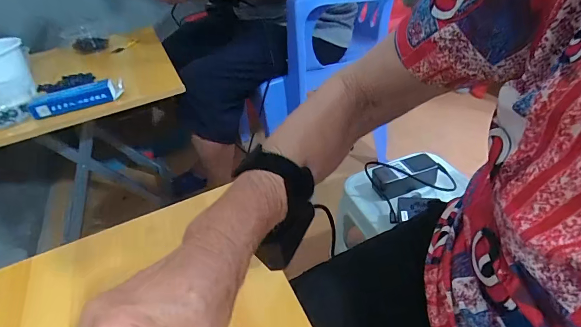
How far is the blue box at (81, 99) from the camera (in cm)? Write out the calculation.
Edge pixels: (28, 110), (123, 86)
Physical span: about 19.2 cm
Span in pixels = sqrt((123 - 28)^2 + (110 - 86)^2) = 98 px
Focal length: about 350 px
Distance = focal length * physical span / span in pixels = 350 * 19.2 / 98 = 68.6 cm
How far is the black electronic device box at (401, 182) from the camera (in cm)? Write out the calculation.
Edge pixels: (374, 183), (436, 162)
Physical span: about 13.4 cm
Span in pixels = sqrt((436 - 374)^2 + (183 - 162)^2) = 65 px
Distance = focal length * physical span / span in pixels = 350 * 13.4 / 65 = 72.2 cm
